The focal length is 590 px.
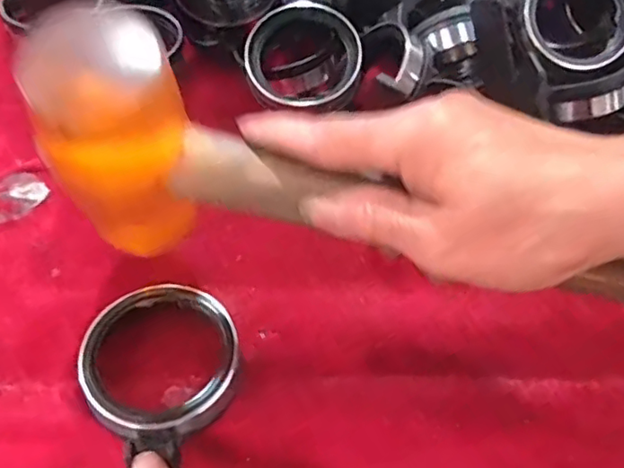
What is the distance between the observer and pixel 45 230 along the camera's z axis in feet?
1.069

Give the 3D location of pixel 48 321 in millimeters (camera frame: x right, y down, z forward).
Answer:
(-132, 43, 296)

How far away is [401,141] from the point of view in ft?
0.656

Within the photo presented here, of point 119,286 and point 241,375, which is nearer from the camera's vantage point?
point 241,375

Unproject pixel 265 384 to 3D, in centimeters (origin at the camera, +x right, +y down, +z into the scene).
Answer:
(-2.2, 7.0, 27.9)

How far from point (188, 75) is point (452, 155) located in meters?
0.280

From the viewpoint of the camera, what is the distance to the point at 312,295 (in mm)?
315

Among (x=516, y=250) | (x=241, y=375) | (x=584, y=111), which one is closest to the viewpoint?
(x=516, y=250)

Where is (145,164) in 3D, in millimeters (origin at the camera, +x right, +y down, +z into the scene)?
(-64, -26, 226)

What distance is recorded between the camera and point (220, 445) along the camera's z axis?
0.938 ft

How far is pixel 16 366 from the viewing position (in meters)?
0.278

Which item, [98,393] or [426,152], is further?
[98,393]

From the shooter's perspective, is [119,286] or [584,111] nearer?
[119,286]

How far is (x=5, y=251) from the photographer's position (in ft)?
1.038

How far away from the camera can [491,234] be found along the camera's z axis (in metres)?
0.189

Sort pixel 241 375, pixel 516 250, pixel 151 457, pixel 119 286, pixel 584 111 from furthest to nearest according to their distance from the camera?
1. pixel 584 111
2. pixel 119 286
3. pixel 241 375
4. pixel 151 457
5. pixel 516 250

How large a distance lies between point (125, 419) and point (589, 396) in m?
0.215

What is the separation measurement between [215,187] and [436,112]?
0.295 feet

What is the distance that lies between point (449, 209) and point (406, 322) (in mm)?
121

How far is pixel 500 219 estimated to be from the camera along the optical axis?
0.187 meters

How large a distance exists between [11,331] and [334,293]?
0.162 meters

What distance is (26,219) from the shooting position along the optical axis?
32.9 cm

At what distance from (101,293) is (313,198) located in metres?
0.143
